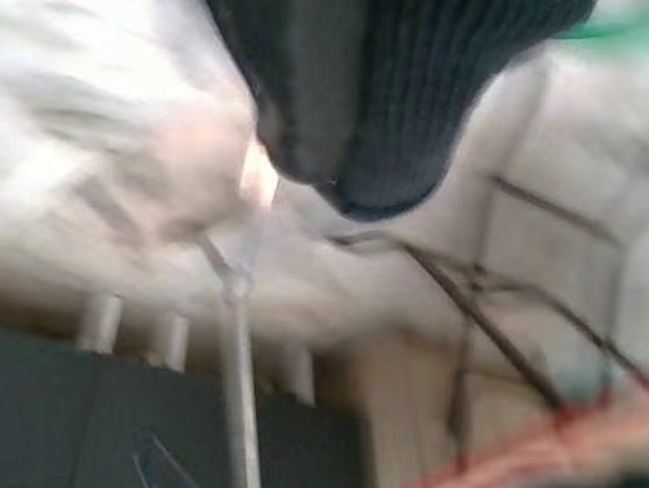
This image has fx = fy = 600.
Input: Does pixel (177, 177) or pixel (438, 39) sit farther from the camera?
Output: pixel (177, 177)
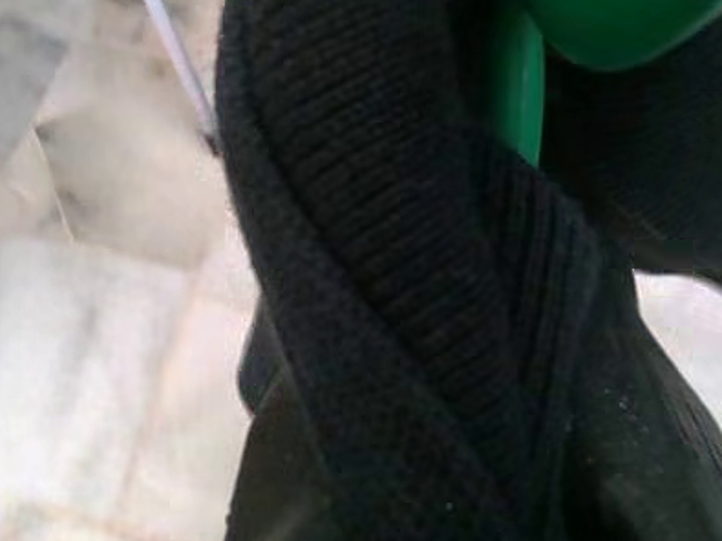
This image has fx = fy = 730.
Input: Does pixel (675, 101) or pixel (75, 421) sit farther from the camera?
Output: pixel (75, 421)
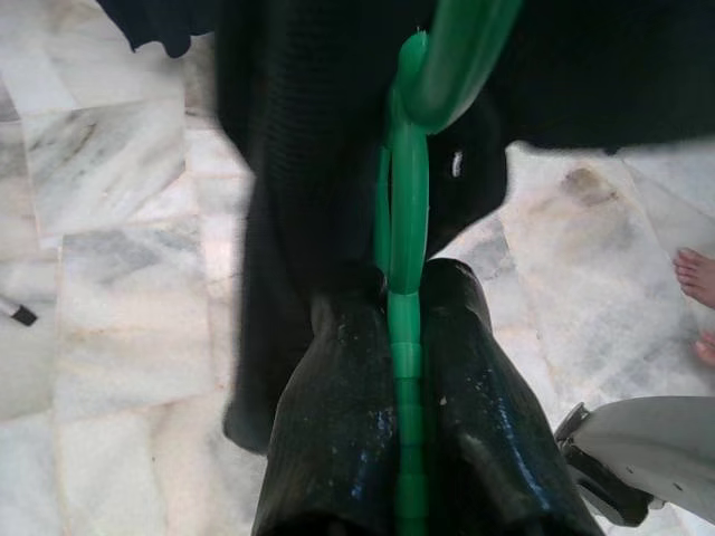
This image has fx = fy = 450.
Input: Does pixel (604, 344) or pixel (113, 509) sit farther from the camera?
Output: pixel (604, 344)
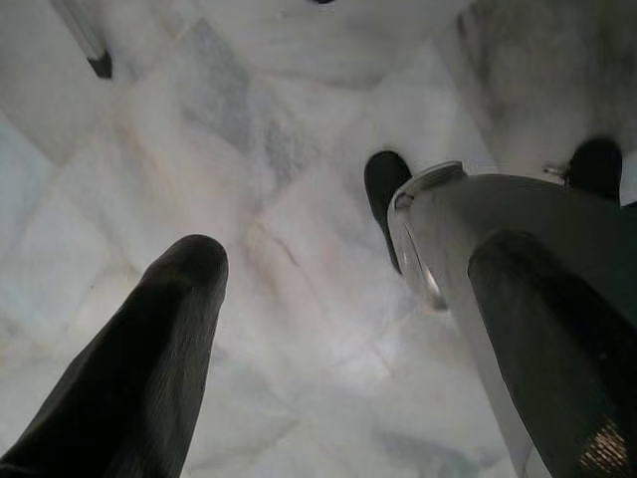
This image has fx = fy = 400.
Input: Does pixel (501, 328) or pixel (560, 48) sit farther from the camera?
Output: pixel (560, 48)
